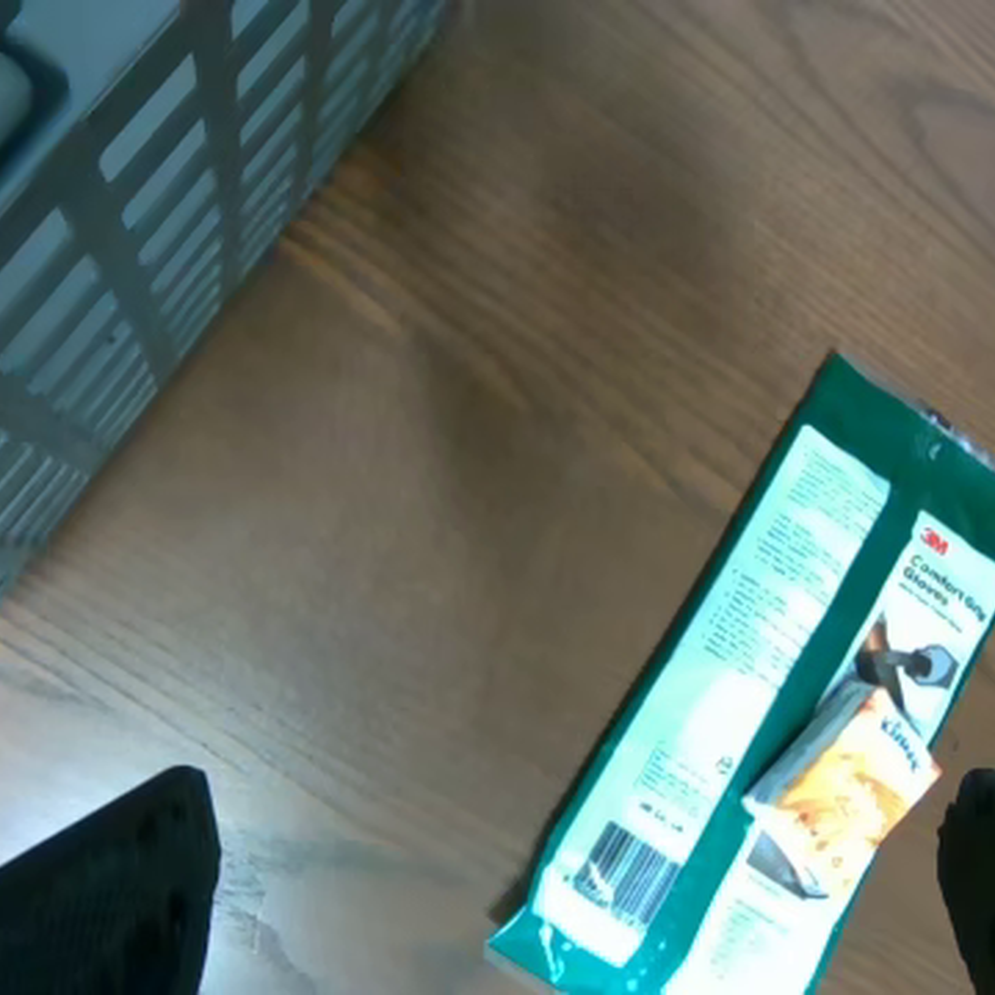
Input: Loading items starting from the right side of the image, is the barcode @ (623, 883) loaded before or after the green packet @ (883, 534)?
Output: after
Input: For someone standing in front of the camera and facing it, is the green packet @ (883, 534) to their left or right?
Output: left
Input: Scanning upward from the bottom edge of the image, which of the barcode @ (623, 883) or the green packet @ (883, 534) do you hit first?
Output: the barcode
